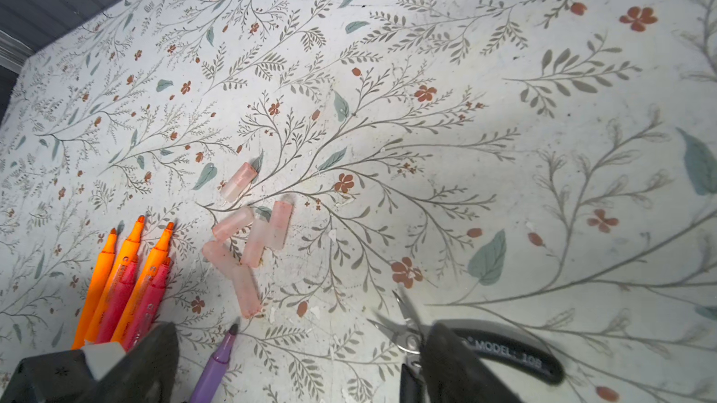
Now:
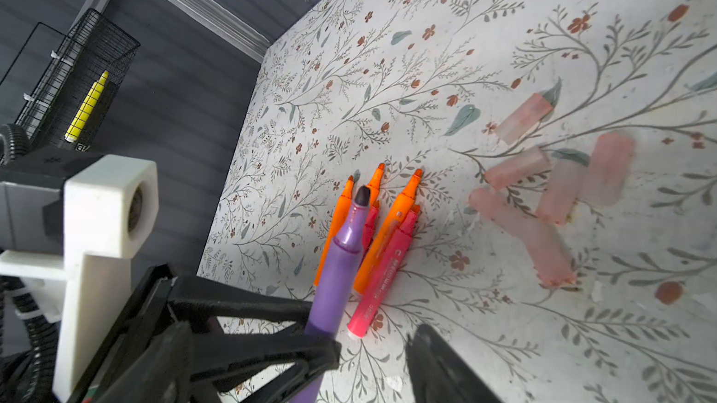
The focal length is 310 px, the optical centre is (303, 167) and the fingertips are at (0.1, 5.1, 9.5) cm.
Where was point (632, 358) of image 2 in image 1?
[285, 359]
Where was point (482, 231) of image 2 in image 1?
[213, 276]
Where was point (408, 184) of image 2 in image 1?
[161, 237]
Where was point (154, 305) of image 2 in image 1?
out of view
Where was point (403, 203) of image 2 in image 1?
[155, 257]
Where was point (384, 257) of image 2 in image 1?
[138, 312]
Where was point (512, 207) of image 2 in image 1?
[230, 255]
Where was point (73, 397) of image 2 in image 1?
out of view
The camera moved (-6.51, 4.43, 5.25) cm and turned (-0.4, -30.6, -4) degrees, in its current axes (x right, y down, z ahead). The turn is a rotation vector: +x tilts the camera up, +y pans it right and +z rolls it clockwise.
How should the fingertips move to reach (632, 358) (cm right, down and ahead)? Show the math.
Same point in image 1: (285, 359)
Lens distortion: small
With the camera's turn undone = (285, 359) rotated by (0.4, 30.6, 4) degrees = (446, 381)
Parallax in x = 446 - 632 = -186 px
Pixels from centre = 446 - 303 = 143 px
Depth = (focal length × move right - pixels from centre × move ahead) / parallax = (310 × (-6.51) - 143 × 5.25) / (-186) = (-2018.1 - 750.75) / (-186) = -2768.85 / (-186) = 14.9 cm
Right of the camera ≈ 15.9 cm
Down from the camera ≈ 8.6 cm
Offset = (right, down, depth) - fingertips = (15.9, 8.6, 14.9) - (0.1, 5.1, 9.5) = (15.8, 3.5, 5.4) cm
If I closed now, would that point be between the fingertips? no
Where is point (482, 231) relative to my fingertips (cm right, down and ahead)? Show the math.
Same point in image 1: (213, 276)
Lens distortion: small
With the camera's turn undone = (213, 276) rotated by (0.4, 30.6, 4) degrees = (375, 271)
Parallax in x = 375 - 482 = -107 px
Pixels from centre = 375 - 303 = 72 px
Depth = (focal length × move right - pixels from centre × move ahead) / parallax = (310 × (-6.51) - 72 × 5.25) / (-107) = (-2018.1 - 378) / (-107) = -2396.1 / (-107) = 22.4 cm
Right of the camera ≈ 13.0 cm
Down from the camera ≈ 4.4 cm
Offset = (right, down, depth) - fingertips = (13.0, 4.4, 22.4) - (0.1, 5.1, 9.5) = (12.9, -0.7, 12.9) cm
If I closed now, would that point be between the fingertips? no
